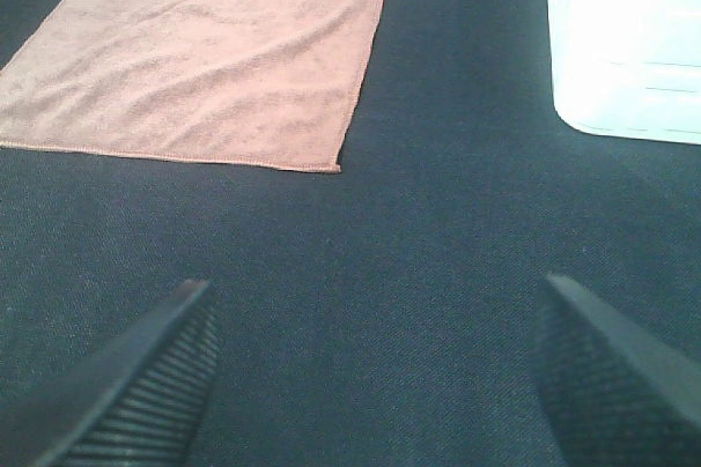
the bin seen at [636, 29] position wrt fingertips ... Right: 180 millimeters, then up: 23 millimeters, then forward: 285 millimeters
